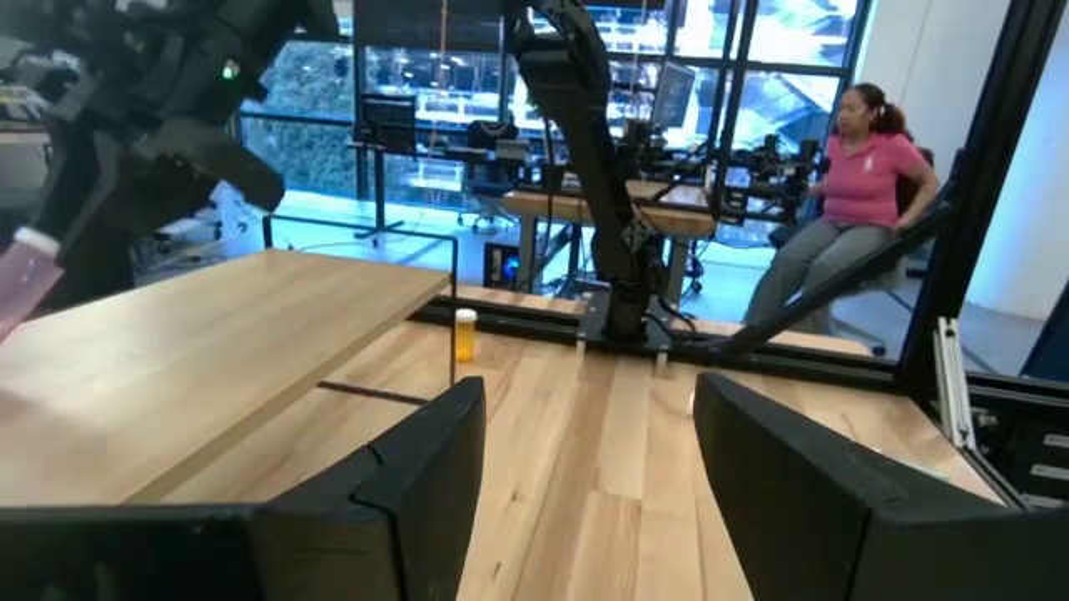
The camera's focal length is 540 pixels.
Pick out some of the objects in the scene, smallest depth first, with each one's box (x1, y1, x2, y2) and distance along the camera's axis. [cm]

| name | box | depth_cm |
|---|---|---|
| wooden desk | [0, 250, 448, 506] | 26.5 |
| wooden desk | [164, 322, 996, 601] | 45.9 |
| black computer monitor | [650, 62, 697, 129] | 344.7 |
| black office chair | [458, 120, 519, 232] | 418.9 |

